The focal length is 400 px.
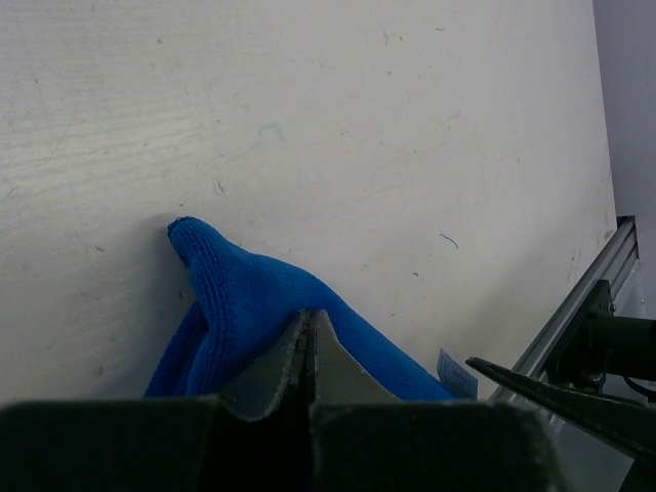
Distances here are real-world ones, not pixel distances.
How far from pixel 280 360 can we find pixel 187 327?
6.1cm

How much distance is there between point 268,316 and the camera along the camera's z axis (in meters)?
0.138

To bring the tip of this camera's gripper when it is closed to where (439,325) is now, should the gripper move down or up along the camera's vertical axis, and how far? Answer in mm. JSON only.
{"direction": "down", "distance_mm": 26}

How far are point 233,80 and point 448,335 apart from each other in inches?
8.13

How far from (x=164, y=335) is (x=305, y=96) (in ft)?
0.408

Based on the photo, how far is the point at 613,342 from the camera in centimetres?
40.5

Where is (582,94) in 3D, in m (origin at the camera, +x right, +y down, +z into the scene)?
(0.302, -0.188, 0.481)

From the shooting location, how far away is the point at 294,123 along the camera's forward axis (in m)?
0.187

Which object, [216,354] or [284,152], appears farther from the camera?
[284,152]

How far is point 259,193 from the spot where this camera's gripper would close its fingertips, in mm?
60

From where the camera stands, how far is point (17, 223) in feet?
0.384

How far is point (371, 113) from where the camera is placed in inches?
8.78

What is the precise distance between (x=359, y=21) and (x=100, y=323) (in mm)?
195

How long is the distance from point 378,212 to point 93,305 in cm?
14.7

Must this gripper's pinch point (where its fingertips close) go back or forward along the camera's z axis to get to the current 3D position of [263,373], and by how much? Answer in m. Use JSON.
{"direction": "back", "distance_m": 0.061}

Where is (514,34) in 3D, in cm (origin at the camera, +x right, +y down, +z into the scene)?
(16.0, -19.2, 35.3)

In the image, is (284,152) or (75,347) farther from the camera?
(284,152)

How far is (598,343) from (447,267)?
0.261 meters

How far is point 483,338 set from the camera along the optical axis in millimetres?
306

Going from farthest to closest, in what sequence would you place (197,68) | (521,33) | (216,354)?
(521,33)
(197,68)
(216,354)

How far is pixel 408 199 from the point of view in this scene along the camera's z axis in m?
0.244

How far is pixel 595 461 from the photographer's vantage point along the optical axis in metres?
0.397

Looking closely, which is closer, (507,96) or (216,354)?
(216,354)

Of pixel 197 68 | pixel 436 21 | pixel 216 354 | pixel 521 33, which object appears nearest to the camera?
pixel 216 354

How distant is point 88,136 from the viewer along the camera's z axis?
130 mm

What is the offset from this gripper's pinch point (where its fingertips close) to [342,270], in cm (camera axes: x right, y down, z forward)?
(1.2, -1.4, 5.8)

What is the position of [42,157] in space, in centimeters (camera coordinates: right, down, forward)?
(-9.0, -2.8, 12.1)
